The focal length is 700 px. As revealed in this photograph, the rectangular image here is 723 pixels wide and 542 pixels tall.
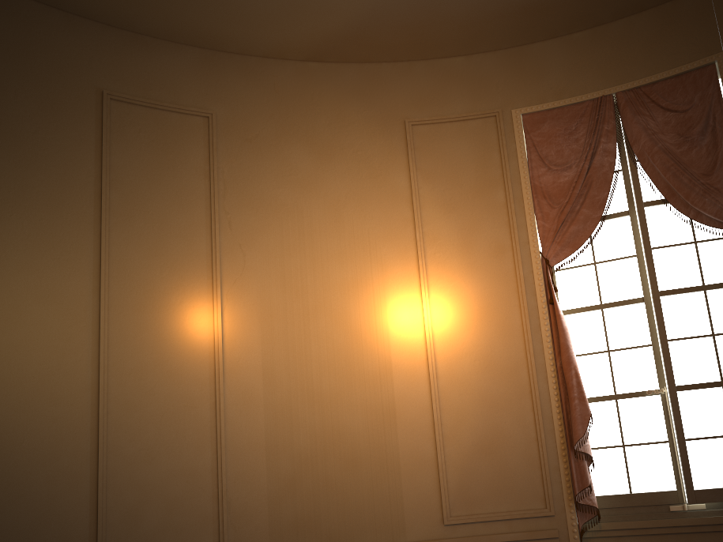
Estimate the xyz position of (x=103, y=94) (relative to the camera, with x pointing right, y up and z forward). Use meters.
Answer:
(-1.60, 1.09, 4.52)

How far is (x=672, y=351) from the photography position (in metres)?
4.35

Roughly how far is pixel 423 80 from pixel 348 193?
105 centimetres

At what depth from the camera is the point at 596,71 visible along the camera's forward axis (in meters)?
4.89

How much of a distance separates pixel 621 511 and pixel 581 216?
6.38 ft

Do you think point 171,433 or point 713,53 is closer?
point 171,433

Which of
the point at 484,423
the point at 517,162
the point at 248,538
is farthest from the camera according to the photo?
the point at 517,162

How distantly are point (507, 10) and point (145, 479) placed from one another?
12.3 feet

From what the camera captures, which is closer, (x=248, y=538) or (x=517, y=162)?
(x=248, y=538)

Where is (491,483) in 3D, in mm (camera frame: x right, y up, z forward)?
(833, -1361, 4378)

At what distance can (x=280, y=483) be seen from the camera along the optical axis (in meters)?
4.28

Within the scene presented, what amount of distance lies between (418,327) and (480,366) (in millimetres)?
489

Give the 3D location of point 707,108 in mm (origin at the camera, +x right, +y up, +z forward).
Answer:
(2219, 1042, 4416)

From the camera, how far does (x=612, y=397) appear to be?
178 inches

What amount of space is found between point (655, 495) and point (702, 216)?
1804 mm

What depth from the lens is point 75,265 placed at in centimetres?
414

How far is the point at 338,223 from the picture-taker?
4866 mm

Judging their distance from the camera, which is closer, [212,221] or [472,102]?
[212,221]

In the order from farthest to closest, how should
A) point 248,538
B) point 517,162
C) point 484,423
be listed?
point 517,162 > point 484,423 > point 248,538

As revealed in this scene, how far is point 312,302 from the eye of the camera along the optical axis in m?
4.67

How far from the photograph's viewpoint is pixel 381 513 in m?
4.34

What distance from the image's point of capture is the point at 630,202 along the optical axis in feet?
15.6

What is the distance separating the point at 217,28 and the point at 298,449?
280cm
